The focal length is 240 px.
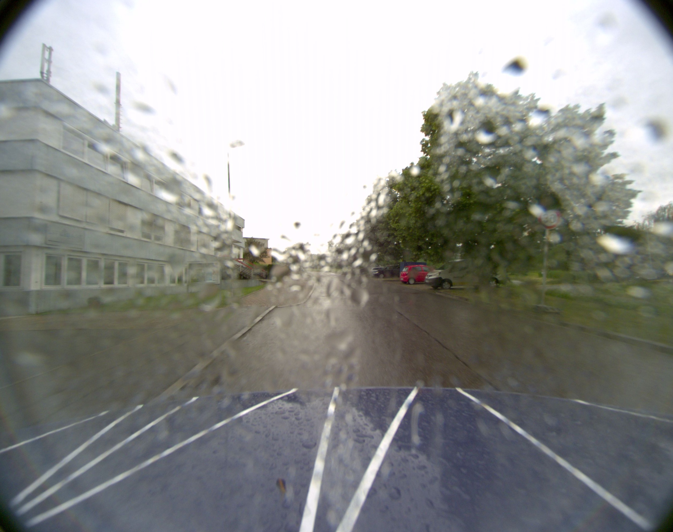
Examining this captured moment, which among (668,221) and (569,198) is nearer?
(569,198)

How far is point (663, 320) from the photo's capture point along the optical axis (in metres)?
6.56

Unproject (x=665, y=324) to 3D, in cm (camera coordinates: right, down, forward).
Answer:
(857, 146, 618)

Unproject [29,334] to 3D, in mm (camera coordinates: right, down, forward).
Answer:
(-8137, 1733, 6242)

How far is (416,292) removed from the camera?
46.5 ft

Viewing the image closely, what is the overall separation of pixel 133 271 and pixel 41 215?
5.26 metres

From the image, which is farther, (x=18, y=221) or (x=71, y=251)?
(x=71, y=251)

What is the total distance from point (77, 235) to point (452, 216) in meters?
18.1

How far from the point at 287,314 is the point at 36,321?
9292 mm

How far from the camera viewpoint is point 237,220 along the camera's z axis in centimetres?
3062

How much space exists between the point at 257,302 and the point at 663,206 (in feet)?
205

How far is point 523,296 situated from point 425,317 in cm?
628

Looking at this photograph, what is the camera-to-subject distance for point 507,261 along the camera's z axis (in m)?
10.0

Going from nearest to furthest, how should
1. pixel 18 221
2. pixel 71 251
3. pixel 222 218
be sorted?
1. pixel 18 221
2. pixel 71 251
3. pixel 222 218

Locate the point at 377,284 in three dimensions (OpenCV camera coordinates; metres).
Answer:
(3.50, 1.43, 21.08)

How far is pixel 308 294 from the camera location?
14.7m

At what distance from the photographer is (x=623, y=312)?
25.2 ft

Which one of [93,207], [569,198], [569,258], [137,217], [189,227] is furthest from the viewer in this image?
[189,227]

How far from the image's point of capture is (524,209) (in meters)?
8.56

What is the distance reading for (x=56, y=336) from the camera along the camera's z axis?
5804 mm

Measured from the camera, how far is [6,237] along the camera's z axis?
9.76 metres

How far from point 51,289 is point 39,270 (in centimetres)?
96

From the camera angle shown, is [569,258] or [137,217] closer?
[569,258]
